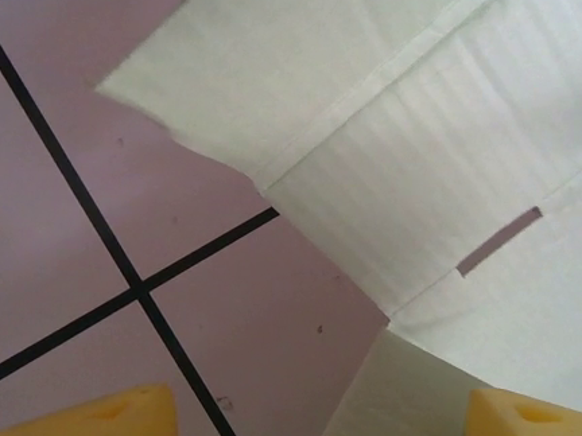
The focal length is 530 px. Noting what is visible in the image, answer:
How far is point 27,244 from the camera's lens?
0.508 ft

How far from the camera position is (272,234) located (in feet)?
0.60

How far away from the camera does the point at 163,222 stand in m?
0.17

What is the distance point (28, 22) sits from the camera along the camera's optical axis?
0.17 m

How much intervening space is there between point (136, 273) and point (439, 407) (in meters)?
0.10

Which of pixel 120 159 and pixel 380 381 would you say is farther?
pixel 120 159

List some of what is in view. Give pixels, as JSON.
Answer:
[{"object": "paper box", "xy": [423, 432]}]

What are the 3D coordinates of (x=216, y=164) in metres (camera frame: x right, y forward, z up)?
(-0.025, 0.181, 0.018)

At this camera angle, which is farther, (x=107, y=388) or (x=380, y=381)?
(x=107, y=388)

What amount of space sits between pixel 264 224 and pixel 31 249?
0.07 meters

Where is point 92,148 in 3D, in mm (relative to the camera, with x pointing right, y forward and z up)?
(-61, 167, 21)

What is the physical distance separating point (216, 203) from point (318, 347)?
0.197 ft

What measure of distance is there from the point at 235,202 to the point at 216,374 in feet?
0.18

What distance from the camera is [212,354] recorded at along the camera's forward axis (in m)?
0.17

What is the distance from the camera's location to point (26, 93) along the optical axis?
0.533 feet

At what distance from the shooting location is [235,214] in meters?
0.18

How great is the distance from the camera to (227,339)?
0.17 m

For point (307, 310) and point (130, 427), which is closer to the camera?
point (130, 427)
